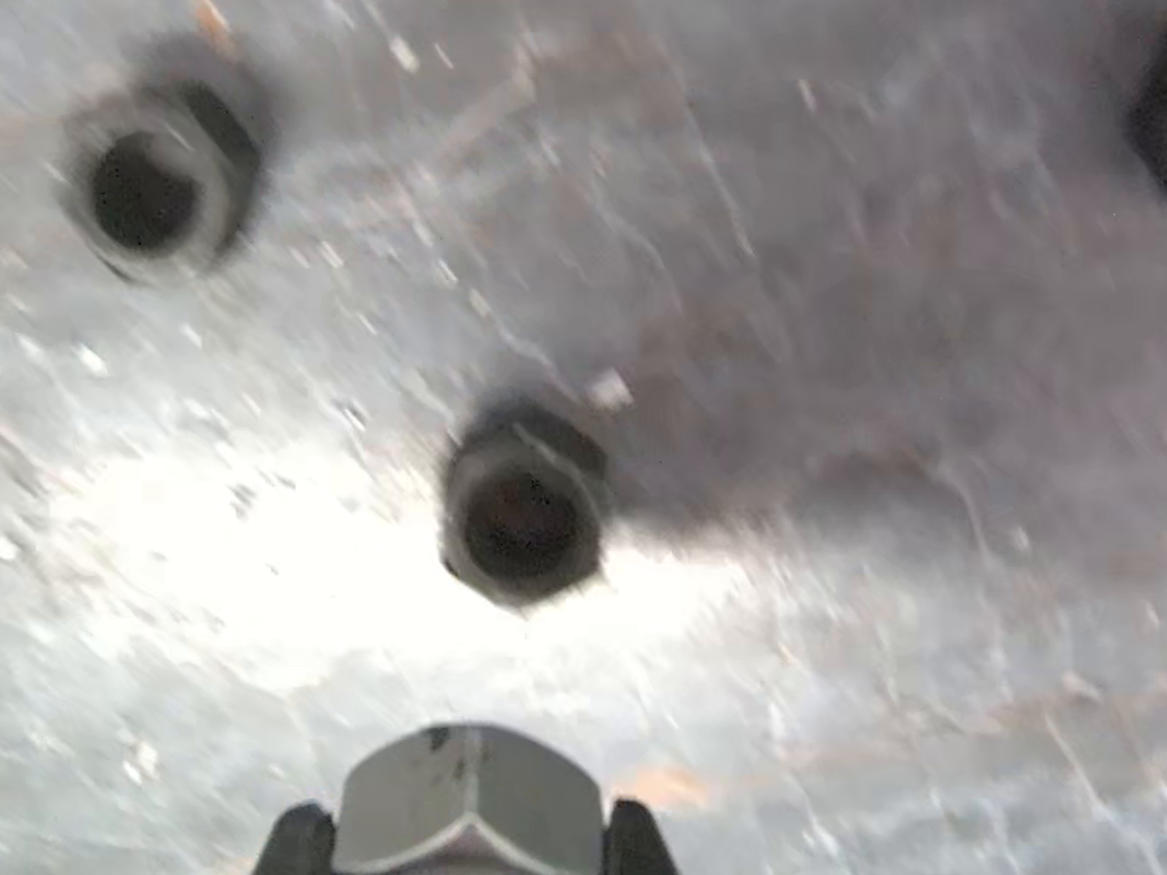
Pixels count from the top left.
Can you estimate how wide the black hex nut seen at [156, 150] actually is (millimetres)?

23

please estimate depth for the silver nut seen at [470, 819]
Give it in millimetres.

82

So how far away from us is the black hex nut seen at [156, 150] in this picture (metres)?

0.119

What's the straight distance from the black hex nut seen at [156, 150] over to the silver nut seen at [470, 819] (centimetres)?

7.8

